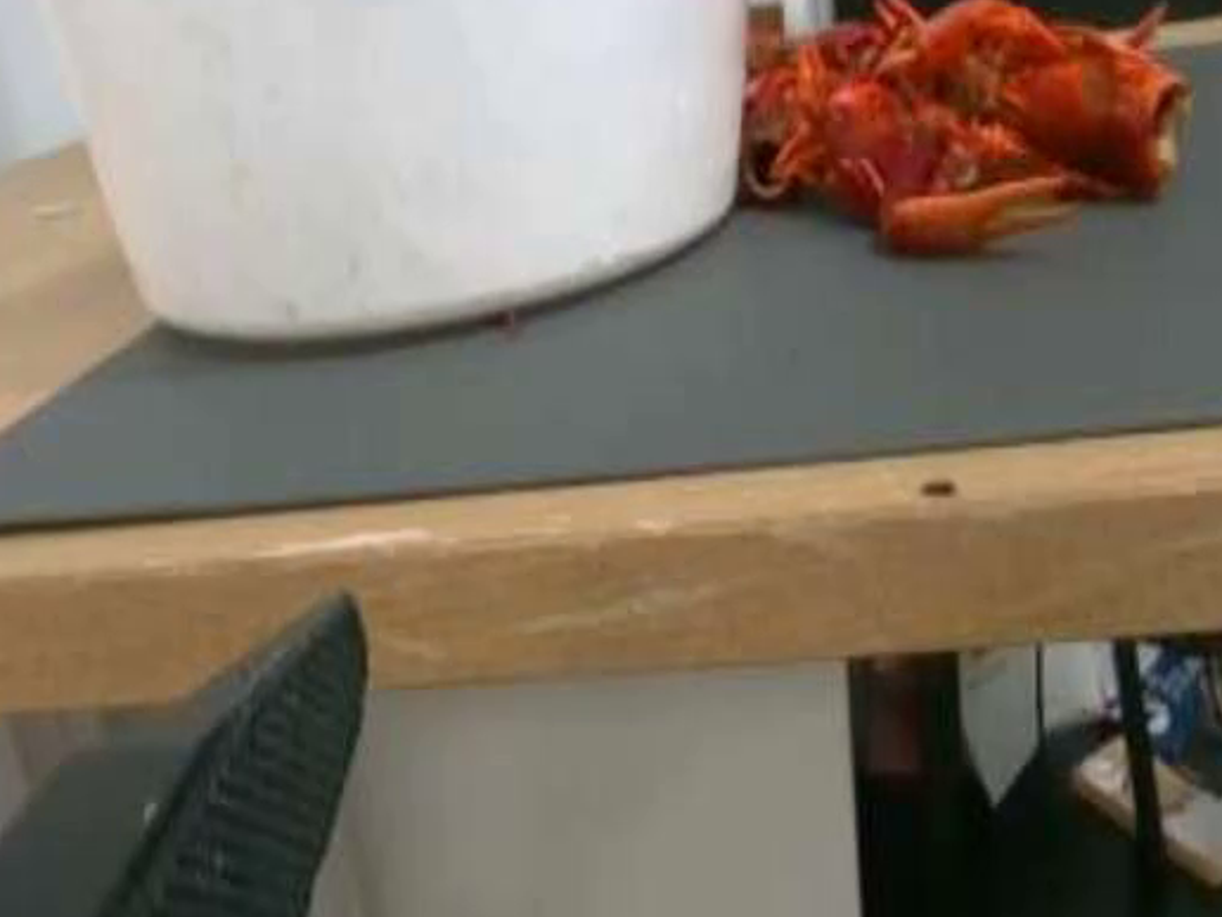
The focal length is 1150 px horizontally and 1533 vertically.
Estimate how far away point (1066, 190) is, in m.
0.34
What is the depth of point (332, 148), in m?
0.27
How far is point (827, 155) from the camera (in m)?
0.35
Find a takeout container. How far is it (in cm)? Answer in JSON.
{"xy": [406, 62], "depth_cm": 26.5}
